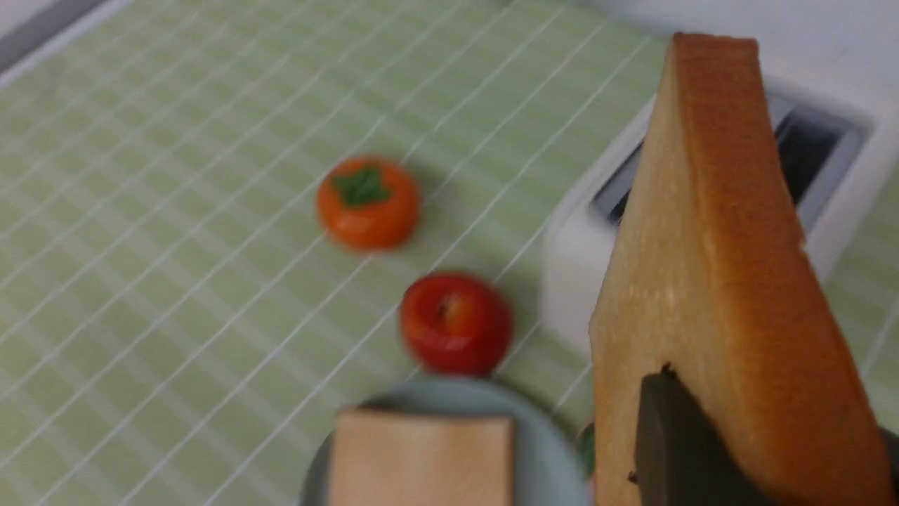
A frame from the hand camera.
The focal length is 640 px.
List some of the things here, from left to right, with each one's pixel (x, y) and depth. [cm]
orange persimmon: [365, 203], 47.4 cm
red apple: [454, 322], 40.0 cm
gray plate: [548, 471], 40.7 cm

